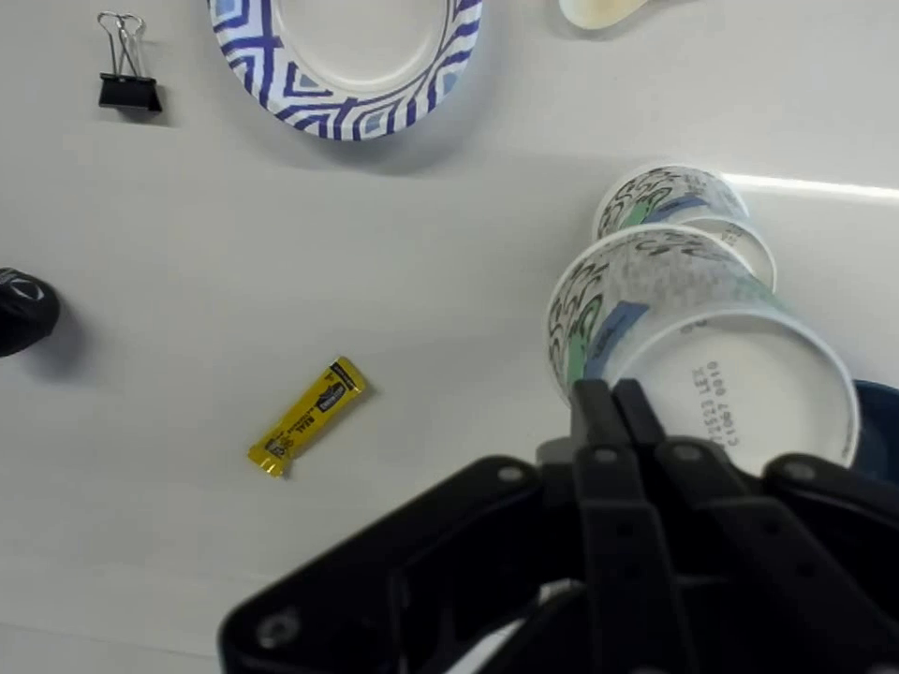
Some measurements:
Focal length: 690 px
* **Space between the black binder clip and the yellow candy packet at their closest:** 19.0 centimeters
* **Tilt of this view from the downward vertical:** 21°
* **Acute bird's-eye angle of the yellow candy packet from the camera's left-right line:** 47°
